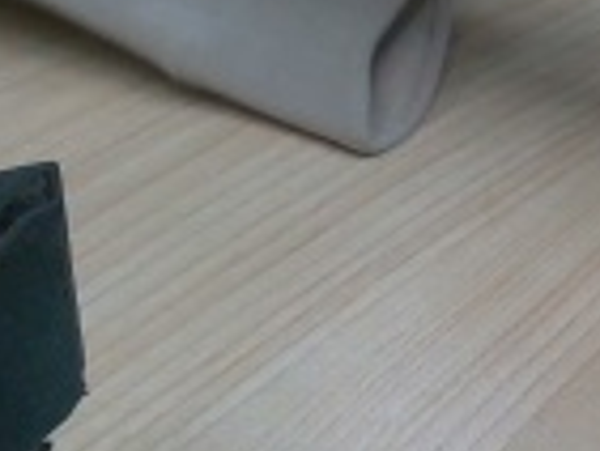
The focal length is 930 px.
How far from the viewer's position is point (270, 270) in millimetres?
200

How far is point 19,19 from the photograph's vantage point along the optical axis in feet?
0.989

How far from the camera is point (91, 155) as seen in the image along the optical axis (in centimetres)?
23.8

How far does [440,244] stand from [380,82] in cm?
5.6

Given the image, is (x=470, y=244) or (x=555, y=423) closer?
(x=555, y=423)

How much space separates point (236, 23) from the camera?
0.252 metres

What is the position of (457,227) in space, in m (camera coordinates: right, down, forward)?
(0.036, 0.000, 0.208)

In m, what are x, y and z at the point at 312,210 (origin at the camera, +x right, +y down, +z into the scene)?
(0.004, -0.004, 0.215)

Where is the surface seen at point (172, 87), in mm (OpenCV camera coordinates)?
(-34, -39, 263)

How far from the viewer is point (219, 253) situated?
8.09 inches

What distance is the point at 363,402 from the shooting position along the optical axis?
170 millimetres

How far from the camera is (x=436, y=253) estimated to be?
20.1 cm

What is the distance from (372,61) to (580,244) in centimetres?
7.5

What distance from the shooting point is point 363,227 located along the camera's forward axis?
8.26 inches

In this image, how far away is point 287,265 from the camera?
0.659ft

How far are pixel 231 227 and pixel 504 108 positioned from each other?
8.5 cm

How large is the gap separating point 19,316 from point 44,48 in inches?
8.45

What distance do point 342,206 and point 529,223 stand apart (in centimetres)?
4.4

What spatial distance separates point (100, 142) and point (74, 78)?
3.6 centimetres
